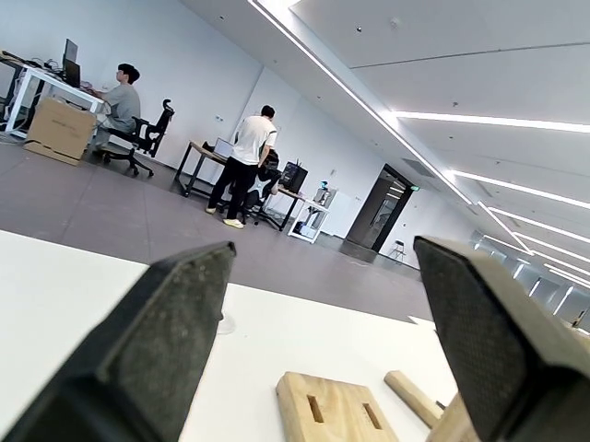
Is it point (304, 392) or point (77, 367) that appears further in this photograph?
point (304, 392)

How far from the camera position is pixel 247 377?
336mm

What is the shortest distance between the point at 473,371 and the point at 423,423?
0.45m

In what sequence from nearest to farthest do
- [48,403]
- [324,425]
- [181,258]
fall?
1. [48,403]
2. [181,258]
3. [324,425]

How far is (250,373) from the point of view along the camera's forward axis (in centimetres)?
34.2

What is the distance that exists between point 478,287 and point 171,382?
72 millimetres

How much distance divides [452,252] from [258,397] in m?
0.31

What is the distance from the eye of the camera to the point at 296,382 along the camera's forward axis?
314mm

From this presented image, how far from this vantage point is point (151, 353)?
5.9 centimetres

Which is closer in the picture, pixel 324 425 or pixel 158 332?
pixel 158 332

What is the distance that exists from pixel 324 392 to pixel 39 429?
1.045 ft

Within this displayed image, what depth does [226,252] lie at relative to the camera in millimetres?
91

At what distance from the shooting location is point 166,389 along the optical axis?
0.205 feet

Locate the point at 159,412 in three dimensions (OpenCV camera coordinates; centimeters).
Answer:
(-3.3, 3.8, 6.0)

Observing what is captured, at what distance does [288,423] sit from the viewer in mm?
280

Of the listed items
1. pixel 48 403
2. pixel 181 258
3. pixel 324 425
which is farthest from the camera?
pixel 324 425

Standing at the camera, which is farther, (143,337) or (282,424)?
(282,424)

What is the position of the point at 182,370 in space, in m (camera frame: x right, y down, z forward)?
(-0.032, 0.033, 0.068)

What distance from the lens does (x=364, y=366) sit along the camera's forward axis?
500 mm

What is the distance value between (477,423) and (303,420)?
25.5cm

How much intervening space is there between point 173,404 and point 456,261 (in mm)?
76

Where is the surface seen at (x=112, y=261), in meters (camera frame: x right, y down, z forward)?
(-0.298, 0.040, 0.416)

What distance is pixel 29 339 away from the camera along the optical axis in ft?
0.85
